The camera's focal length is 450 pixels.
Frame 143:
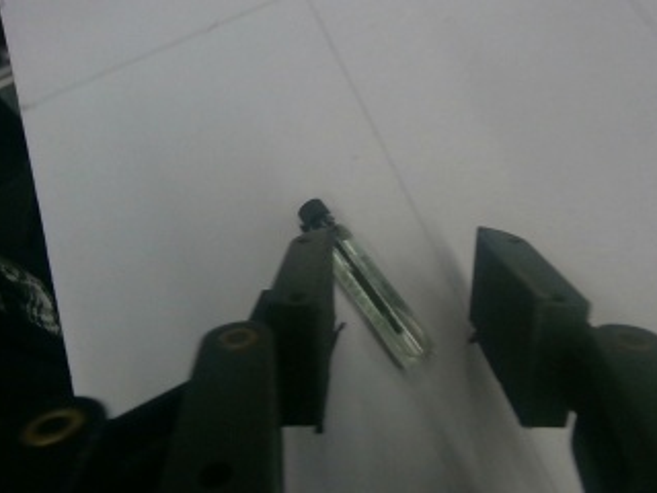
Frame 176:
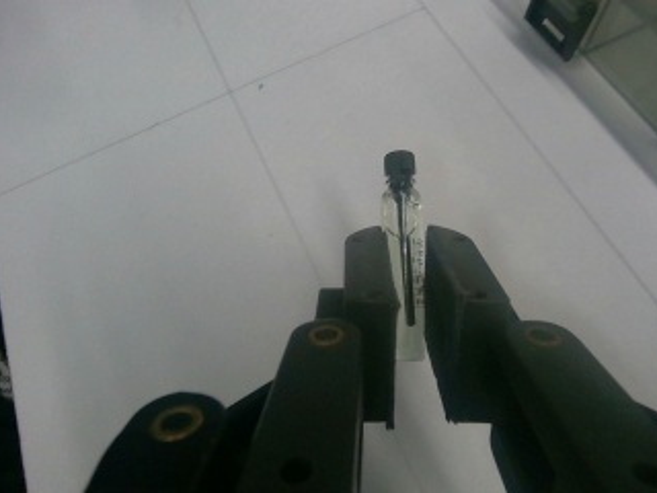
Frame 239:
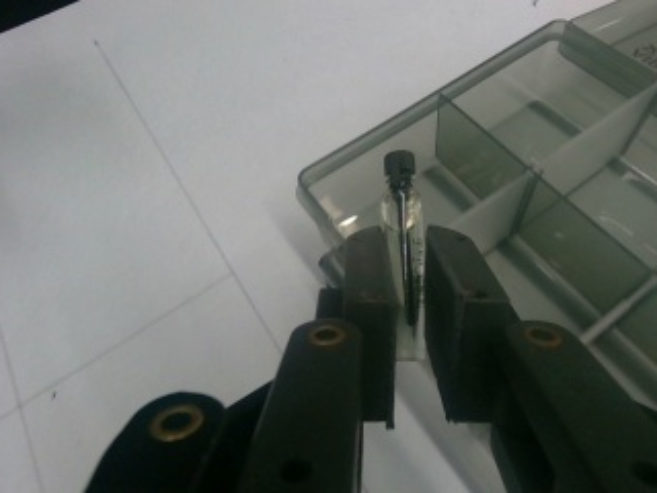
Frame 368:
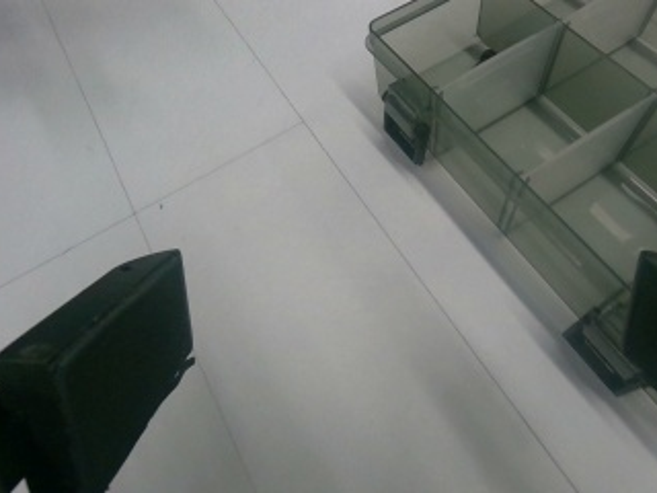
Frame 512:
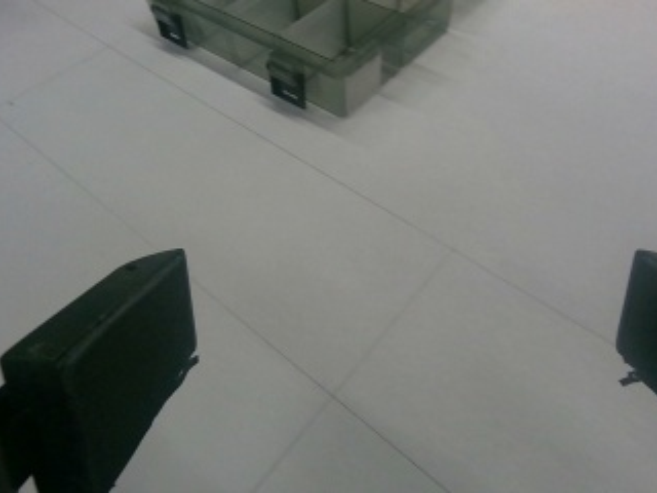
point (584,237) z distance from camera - 8.6 in
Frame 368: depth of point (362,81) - 9.0 in
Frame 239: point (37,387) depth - 7.0 in
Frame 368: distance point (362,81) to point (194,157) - 3.7 in
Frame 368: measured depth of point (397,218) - 7.6 in
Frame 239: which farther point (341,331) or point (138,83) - Point (138,83)
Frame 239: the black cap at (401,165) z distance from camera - 3.7 in
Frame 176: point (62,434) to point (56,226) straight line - 3.0 in
